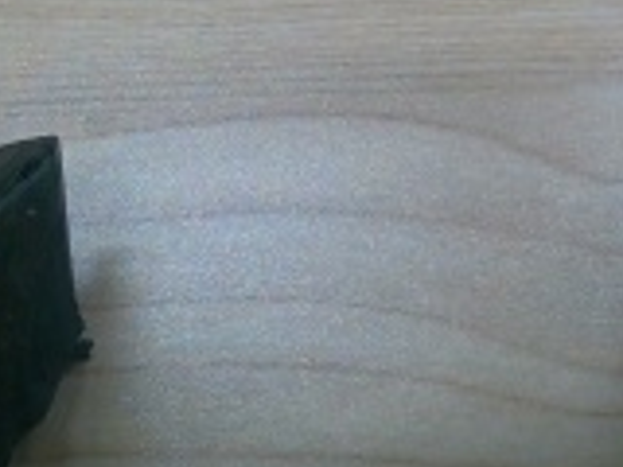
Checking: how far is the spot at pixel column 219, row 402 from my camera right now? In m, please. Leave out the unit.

0.098

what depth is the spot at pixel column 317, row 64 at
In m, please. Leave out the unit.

0.115

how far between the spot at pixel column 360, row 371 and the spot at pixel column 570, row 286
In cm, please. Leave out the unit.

2.8

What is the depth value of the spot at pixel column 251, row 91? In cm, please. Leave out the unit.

11.4

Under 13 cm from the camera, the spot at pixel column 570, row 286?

yes

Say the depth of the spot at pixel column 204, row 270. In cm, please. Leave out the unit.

10.4

